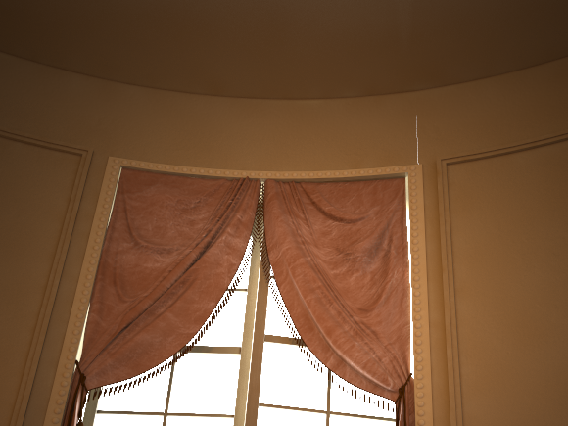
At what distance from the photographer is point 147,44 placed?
4191 mm

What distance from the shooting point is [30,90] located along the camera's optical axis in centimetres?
419

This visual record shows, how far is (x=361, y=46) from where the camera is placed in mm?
4109

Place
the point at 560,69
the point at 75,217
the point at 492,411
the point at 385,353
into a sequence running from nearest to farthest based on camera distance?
1. the point at 492,411
2. the point at 385,353
3. the point at 75,217
4. the point at 560,69

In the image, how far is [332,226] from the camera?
12.6ft

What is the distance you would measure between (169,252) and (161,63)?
1044 mm

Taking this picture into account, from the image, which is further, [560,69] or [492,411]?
[560,69]

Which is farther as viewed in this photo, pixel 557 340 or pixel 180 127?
pixel 180 127

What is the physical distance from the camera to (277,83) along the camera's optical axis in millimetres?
4310

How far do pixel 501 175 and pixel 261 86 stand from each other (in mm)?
1272

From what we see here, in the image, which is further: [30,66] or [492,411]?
[30,66]

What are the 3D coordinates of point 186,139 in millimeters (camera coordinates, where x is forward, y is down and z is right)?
(4188, -342, -458)

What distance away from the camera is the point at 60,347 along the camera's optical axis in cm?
338

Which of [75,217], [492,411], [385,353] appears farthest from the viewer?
[75,217]

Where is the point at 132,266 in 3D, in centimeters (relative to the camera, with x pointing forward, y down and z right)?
(365, 23, -63)

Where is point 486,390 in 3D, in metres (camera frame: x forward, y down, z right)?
(3.12, 0.65, 0.74)

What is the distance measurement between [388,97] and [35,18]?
5.49 ft

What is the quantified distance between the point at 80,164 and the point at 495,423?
2.14 meters

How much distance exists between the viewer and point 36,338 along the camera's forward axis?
3.36 m

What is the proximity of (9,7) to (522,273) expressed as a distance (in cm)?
256

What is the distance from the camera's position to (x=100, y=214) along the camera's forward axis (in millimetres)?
3822

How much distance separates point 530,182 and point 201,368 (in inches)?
63.0

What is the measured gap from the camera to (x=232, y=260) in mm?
3726
